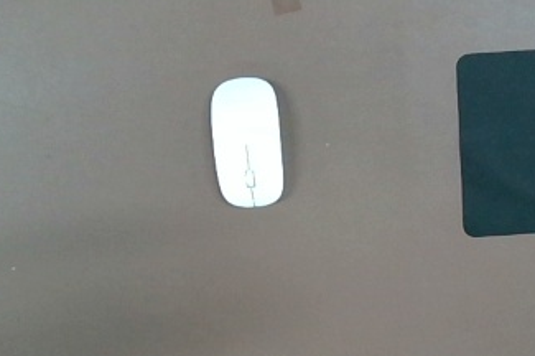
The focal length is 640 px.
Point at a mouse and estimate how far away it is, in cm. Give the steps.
Location: (244, 107)
Edge pixels: (241, 77), (253, 207)
Size in the image = √((253 - 241)² + (207 - 77)²) = 131 px
Actual size ≈ 11.4 cm
Depth = focal length × actual size / size in the image = 640 × 11.4 / 131 = 55.7 cm
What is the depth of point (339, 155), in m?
0.569
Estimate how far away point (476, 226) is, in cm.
57.7
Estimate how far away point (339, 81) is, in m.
0.560
